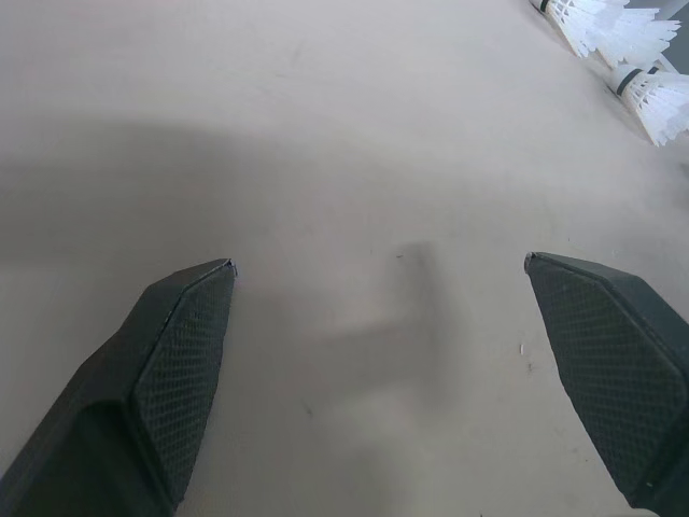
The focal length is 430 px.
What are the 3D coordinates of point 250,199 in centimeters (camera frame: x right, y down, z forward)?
(-2.7, -1.7, 12.1)

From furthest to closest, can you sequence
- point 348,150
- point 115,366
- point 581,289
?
point 348,150 > point 581,289 > point 115,366

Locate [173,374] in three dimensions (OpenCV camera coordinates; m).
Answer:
(-0.027, 0.018, 0.067)

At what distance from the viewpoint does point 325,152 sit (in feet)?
0.480

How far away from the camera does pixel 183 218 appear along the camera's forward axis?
108 millimetres

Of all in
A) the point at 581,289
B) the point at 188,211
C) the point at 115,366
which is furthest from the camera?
the point at 188,211

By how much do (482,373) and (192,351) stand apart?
89mm

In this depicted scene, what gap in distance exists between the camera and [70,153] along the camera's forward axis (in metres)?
0.103

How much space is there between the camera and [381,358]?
11.5 cm

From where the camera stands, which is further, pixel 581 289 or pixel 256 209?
pixel 256 209

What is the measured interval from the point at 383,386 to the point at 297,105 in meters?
0.102

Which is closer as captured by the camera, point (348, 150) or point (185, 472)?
point (185, 472)

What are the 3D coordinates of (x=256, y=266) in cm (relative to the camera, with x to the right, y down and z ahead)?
(-2.3, 0.2, 11.0)

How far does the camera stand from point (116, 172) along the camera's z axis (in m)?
0.106

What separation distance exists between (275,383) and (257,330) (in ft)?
0.044

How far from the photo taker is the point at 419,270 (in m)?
0.138

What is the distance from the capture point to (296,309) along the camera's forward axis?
0.110m

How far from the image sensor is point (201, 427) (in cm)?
7.7

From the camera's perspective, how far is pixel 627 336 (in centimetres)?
6.6

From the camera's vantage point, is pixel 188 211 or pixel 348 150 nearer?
pixel 188 211

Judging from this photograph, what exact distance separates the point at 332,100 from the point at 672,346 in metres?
0.138

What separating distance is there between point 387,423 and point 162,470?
0.059 m
